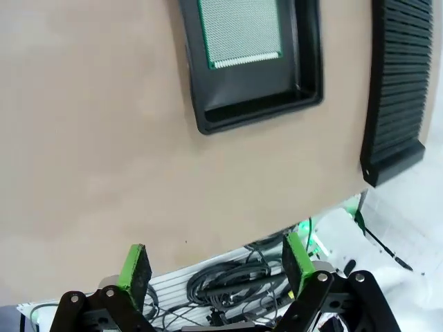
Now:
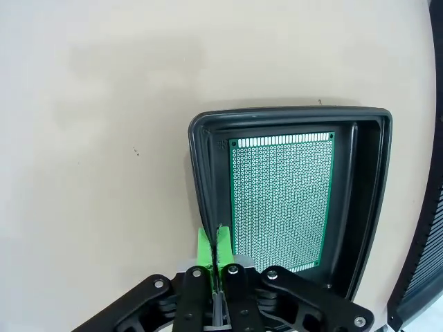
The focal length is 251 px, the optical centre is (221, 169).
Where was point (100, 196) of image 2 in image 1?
out of view
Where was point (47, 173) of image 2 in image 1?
out of view
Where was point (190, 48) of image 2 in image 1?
out of view
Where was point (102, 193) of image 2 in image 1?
out of view
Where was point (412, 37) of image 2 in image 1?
out of view
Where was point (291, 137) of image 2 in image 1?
out of view
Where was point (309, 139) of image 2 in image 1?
out of view
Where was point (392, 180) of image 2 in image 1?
[335, 13]
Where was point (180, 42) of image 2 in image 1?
out of view
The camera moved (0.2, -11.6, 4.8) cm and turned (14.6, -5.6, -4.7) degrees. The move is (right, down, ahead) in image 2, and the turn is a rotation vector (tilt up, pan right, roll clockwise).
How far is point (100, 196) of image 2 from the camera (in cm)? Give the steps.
In image 1: out of view, so can't triangulate
Depth ≈ 13.9 cm
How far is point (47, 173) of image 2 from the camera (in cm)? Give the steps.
In image 1: out of view, so can't triangulate
Depth ≈ 12.6 cm
